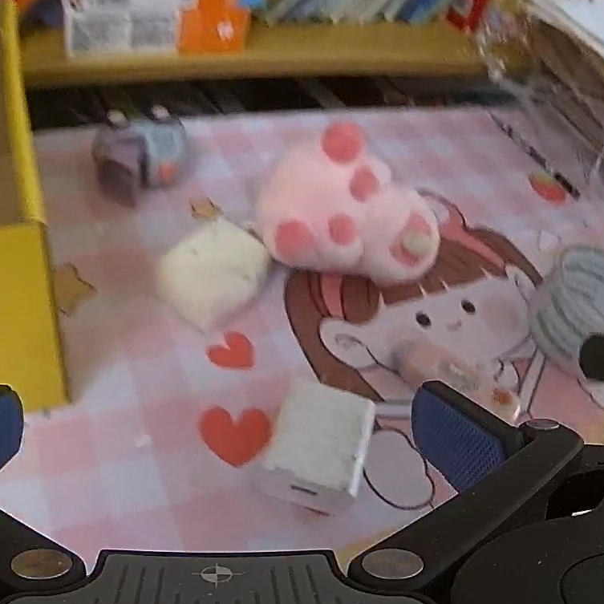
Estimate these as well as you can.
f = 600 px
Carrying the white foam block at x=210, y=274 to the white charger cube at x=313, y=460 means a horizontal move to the right in the frame.
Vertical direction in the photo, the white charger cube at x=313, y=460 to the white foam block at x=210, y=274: up.
